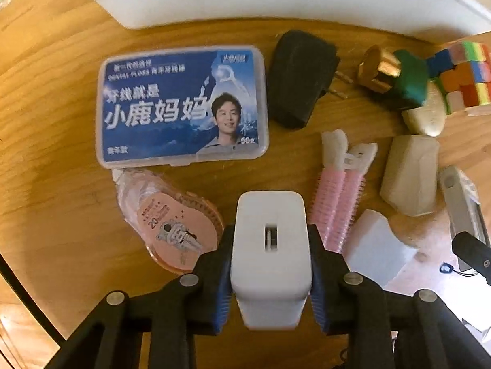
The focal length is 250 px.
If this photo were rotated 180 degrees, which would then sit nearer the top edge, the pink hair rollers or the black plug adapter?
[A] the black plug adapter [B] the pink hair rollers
B

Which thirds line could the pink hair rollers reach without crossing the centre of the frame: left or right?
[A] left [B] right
B

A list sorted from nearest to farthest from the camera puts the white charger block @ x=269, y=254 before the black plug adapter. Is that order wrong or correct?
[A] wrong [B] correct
B

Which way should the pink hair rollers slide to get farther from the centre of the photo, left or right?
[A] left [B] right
B

